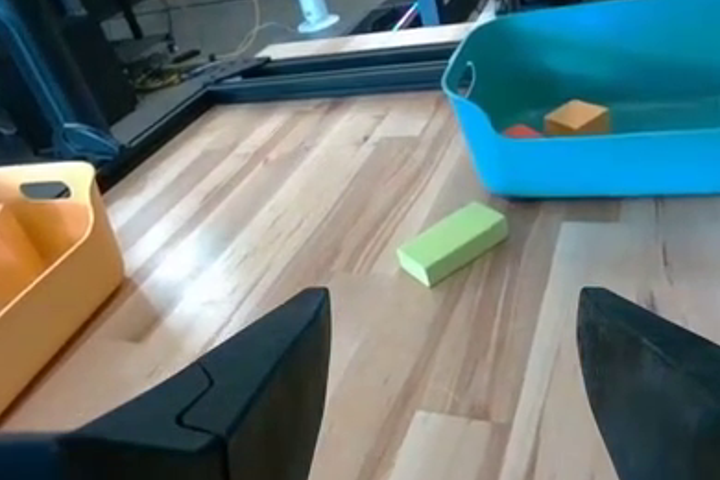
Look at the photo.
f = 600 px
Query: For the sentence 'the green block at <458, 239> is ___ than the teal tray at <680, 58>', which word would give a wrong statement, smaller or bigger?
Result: bigger
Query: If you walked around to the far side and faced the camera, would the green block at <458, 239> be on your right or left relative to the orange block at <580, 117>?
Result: right
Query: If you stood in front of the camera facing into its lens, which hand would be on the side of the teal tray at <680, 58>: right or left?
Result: left
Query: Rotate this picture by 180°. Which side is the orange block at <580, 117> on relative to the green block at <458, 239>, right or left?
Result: left
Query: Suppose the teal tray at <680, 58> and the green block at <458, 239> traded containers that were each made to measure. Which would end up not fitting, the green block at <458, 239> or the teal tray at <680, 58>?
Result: the teal tray
